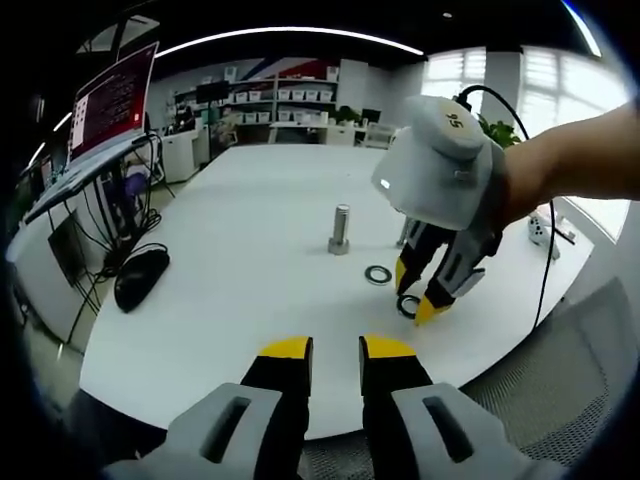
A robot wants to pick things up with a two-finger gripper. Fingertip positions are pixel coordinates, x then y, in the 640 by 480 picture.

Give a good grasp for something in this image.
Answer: [[326, 217], [357, 237]]

